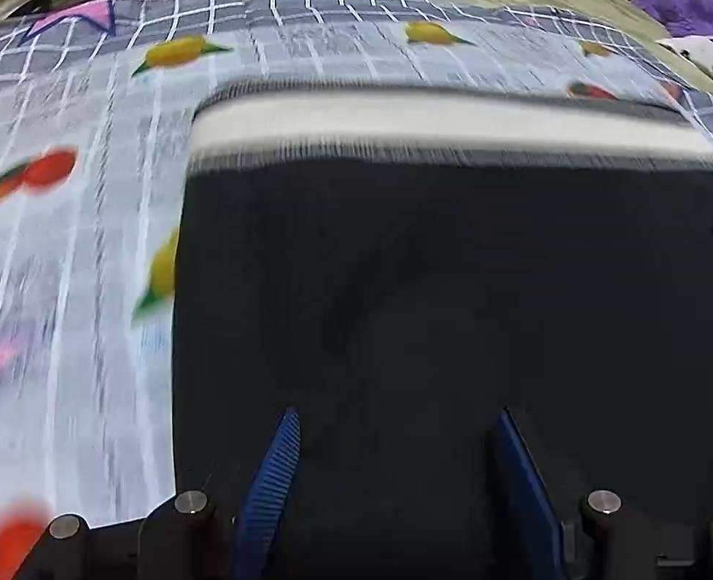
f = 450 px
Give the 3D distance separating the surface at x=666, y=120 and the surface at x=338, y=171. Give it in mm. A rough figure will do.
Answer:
216 mm
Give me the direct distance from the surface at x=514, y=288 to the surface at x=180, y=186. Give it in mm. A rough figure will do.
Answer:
184 mm
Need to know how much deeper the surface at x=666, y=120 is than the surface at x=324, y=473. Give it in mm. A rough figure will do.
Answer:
109 mm
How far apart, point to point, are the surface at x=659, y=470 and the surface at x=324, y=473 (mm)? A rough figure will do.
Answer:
107 mm
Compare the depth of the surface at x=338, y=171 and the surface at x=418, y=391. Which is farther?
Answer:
the surface at x=338, y=171
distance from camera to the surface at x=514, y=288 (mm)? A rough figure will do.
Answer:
152 mm
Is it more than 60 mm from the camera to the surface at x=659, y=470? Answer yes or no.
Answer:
yes
